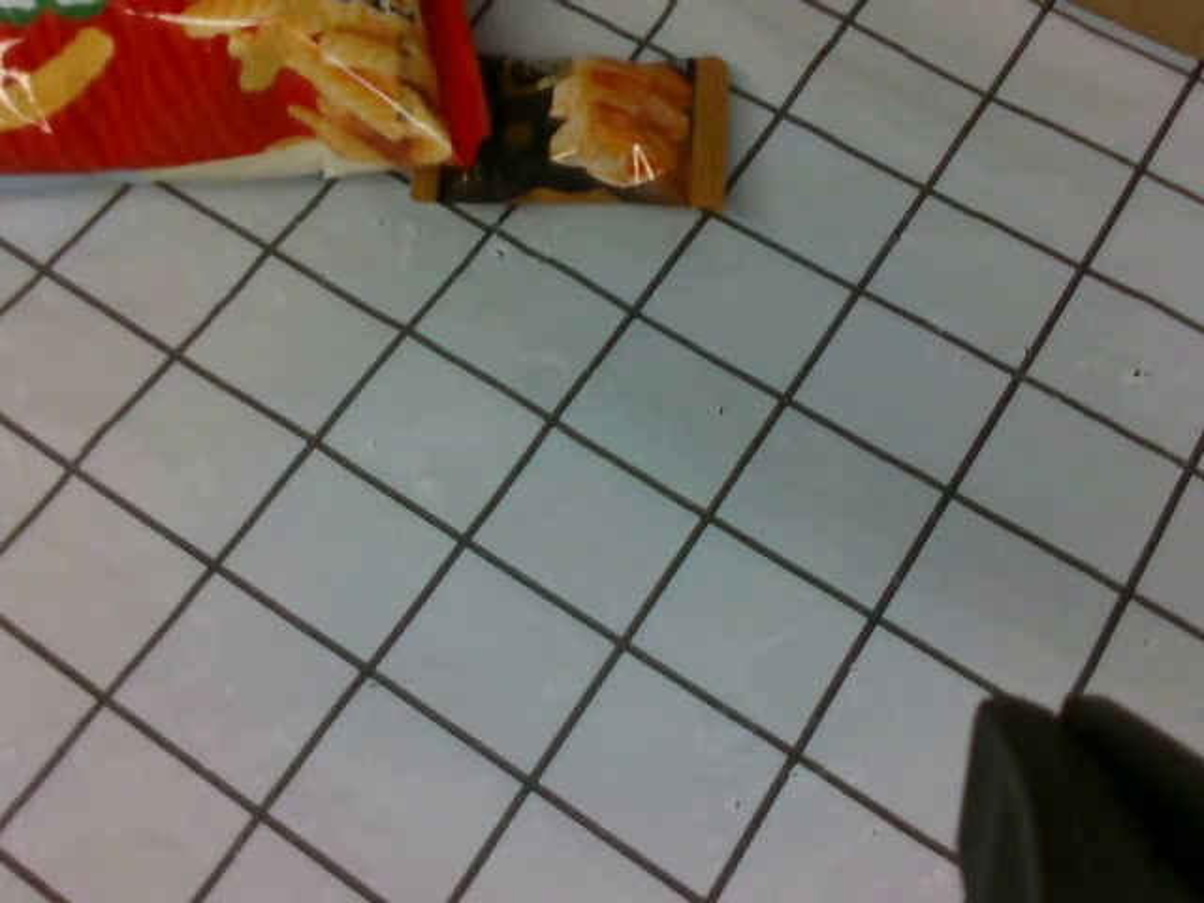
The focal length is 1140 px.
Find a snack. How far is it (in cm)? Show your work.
Position in the image: (591, 126)
Opposite edges: (569, 199), (572, 58)
Size in the image = √((572 - 569)² + (199 - 58)²) = 141 px
Real size ≈ 4.0 cm
Depth = focal length × real size / size in the image = 1140 × 4.0 / 141 = 32.3 cm
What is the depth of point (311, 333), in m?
0.31
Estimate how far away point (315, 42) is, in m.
0.29
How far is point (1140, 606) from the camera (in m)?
0.28
